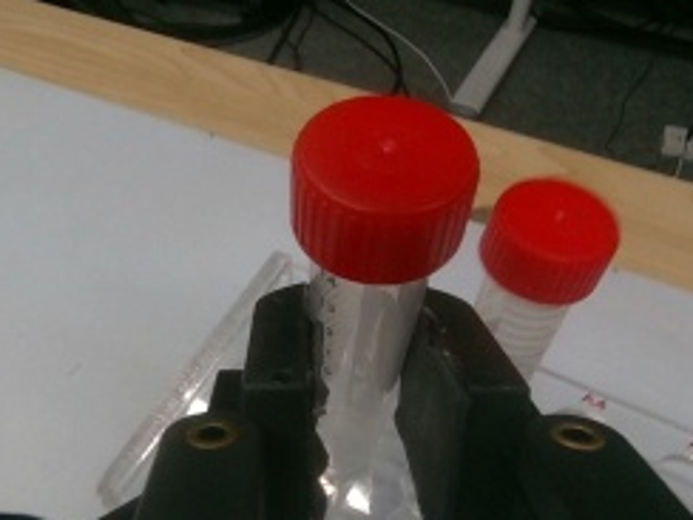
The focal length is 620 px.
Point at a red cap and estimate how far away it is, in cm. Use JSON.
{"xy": [384, 174], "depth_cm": 5.4}
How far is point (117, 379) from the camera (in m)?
0.232
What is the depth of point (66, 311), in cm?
25.1
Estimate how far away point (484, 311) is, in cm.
9.7
